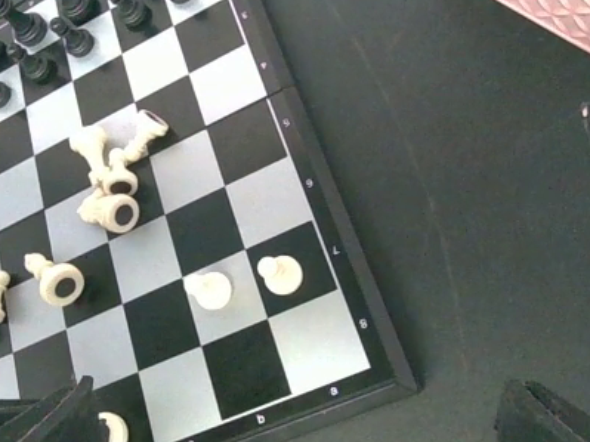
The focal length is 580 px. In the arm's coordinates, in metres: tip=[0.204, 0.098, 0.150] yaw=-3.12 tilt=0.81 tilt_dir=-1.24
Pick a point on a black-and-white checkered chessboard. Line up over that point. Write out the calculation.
Black-and-white checkered chessboard: at (237, 191)
Going straight down, the gripper lands at: (410, 407)
Gap right in the image: about -0.068 m
Gap up in the image: about 0.091 m
Image right, in the arm's axes = (cos(yaw), sin(yaw)) = (cos(-3.12), sin(-3.12)) = (-1.000, -0.022)
Image up, in the arm's axes = (-sin(yaw), cos(yaw)) = (0.022, -1.000)
Move = gap right * image right + gap up * image up = -0.068 * (-1.000, -0.022) + 0.091 * (0.022, -1.000) = (0.070, -0.090) m
Target = tip + move = (0.204, 0.098) + (0.070, -0.090) = (0.274, 0.008) m
Distance to move = sqrt(0.070^2 + (-0.090)^2) = 0.114 m
Lined up already (within 0.02 m)? 0.114 >= 0.02, so no
